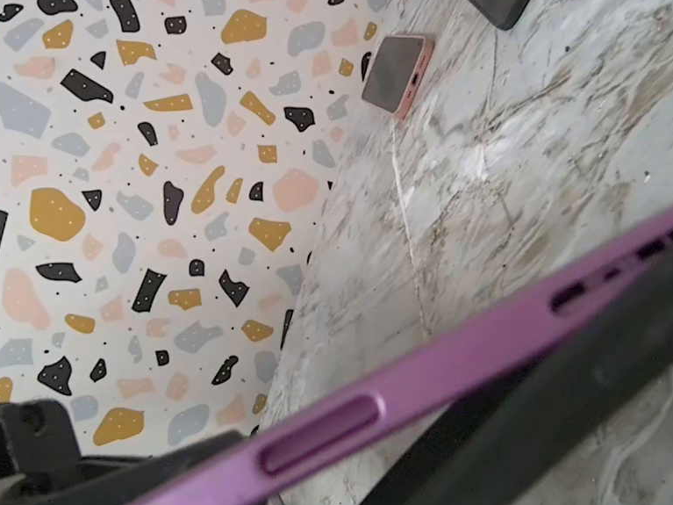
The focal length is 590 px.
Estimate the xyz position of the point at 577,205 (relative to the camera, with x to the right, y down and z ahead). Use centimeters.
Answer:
(11.9, -2.1, 28.6)

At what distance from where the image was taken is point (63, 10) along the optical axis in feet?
2.398

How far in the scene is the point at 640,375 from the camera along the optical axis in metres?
0.065

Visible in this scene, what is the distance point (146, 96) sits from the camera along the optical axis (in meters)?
0.756

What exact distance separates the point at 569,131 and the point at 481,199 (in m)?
0.078

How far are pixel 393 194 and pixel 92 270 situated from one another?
1.363 feet

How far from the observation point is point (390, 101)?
584 millimetres

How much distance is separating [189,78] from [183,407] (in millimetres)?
395

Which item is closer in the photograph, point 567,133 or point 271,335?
point 567,133

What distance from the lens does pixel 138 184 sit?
2.472 feet

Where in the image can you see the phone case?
(445, 373)

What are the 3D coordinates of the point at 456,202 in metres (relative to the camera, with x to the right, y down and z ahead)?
(0.084, -0.032, 0.409)

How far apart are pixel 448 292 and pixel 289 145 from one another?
470 millimetres

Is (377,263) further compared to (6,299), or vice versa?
(6,299)

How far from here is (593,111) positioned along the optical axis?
29.8 cm

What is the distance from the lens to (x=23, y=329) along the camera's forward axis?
0.722 meters

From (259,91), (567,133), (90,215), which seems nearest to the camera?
(567,133)

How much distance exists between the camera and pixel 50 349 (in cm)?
72.9
